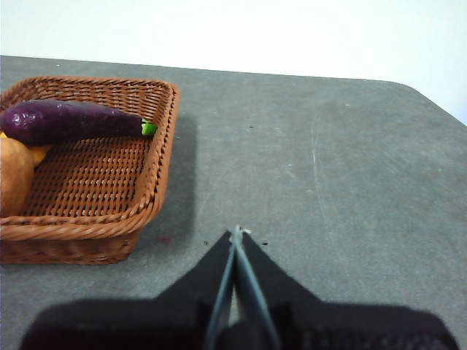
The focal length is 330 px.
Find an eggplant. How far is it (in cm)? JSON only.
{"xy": [34, 122], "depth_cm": 28.2}
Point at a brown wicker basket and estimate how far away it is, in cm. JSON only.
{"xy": [99, 187], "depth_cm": 32.1}
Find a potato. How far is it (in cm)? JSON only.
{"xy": [17, 165], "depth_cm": 25.3}
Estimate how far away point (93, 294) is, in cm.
23.8
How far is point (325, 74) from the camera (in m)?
0.73
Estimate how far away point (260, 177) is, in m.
0.38
